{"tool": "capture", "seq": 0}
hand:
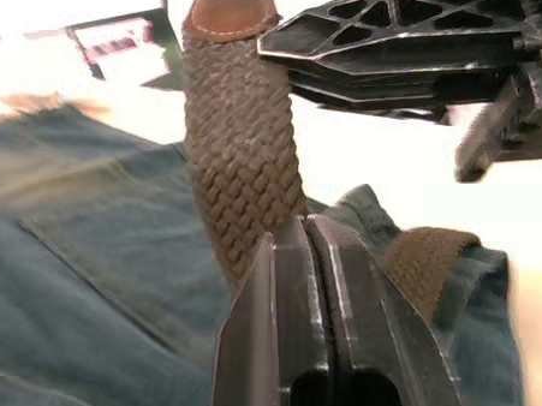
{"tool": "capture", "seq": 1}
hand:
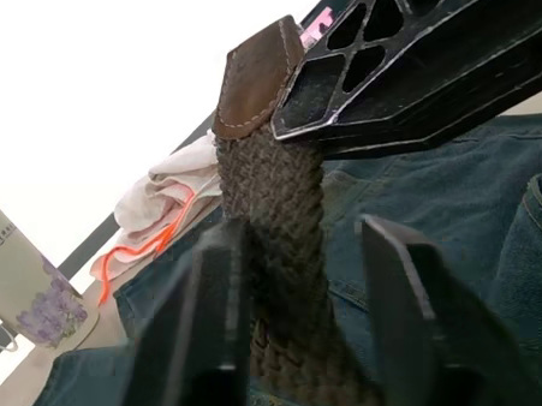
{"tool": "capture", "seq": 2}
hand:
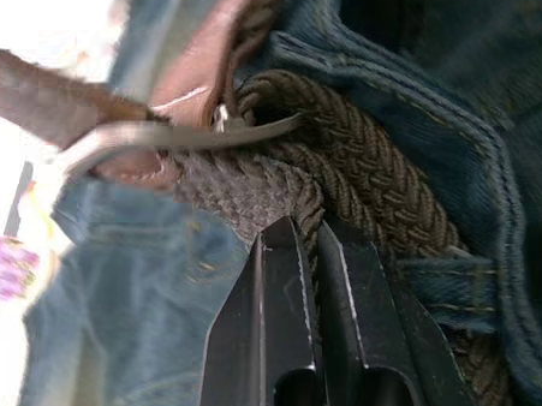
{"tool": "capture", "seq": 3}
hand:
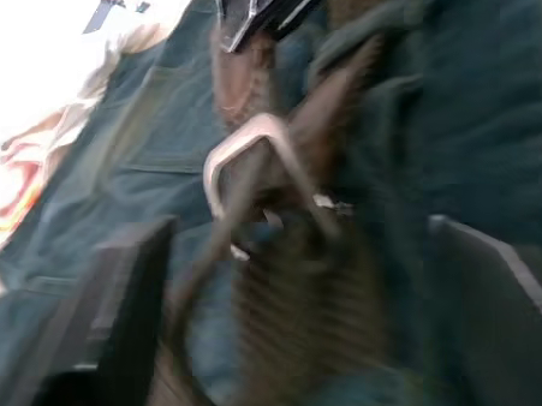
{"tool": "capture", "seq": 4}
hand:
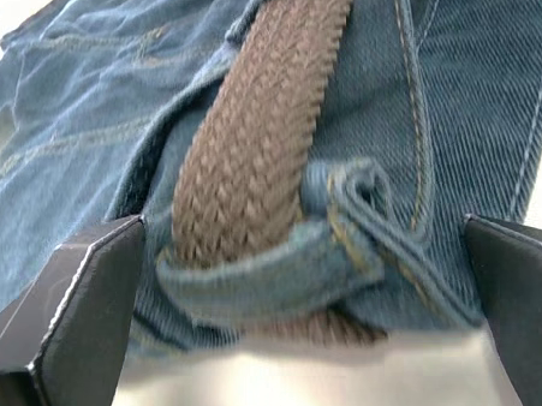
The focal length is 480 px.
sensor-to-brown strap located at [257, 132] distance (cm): 10.6
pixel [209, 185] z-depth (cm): 10.2
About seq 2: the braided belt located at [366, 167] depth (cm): 10.2
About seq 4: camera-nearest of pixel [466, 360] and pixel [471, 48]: pixel [466, 360]
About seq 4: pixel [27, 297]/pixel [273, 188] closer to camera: pixel [27, 297]
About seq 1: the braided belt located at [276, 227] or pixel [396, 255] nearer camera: pixel [396, 255]
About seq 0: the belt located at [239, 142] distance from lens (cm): 12.6
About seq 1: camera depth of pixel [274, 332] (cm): 10.2
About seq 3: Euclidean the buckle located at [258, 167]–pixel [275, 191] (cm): 0.7
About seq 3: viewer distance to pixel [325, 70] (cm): 16.1
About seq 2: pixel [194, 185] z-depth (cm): 10.2
